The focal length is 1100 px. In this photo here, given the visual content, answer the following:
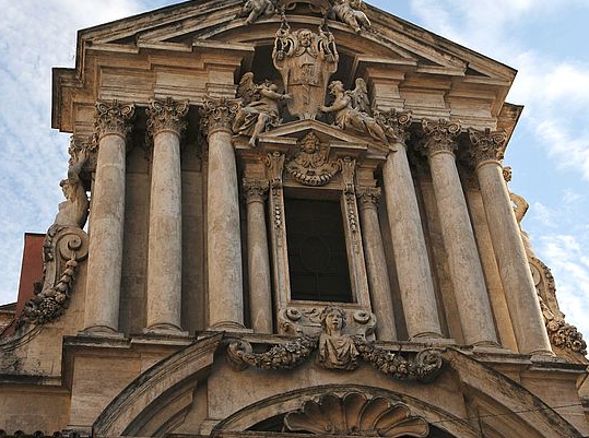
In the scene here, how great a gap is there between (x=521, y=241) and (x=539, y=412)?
164 inches

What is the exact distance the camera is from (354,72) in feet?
65.4

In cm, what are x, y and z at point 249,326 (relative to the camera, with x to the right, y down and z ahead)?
(-65, 156, 1610)

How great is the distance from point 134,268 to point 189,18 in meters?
5.23

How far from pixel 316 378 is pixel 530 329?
12.2ft

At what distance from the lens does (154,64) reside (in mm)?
18790

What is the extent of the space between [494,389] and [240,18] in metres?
8.48

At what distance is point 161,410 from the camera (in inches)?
556

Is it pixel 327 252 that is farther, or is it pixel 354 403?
pixel 327 252

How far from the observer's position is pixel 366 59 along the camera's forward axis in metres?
19.6

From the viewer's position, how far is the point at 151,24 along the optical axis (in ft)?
63.1

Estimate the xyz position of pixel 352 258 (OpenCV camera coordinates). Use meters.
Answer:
(0.89, 0.61, 17.16)

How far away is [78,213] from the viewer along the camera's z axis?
1771 centimetres

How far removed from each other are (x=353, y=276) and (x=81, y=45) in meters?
6.30

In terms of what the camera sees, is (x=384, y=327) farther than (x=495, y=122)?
No

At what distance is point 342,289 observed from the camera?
17.0 meters

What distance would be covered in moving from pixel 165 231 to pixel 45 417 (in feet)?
10.8

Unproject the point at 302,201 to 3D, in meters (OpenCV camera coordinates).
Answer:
(0.12, -0.29, 18.13)

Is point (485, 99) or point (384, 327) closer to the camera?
point (384, 327)

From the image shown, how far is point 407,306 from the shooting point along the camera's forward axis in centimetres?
1651

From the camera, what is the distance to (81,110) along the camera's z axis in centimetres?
1929
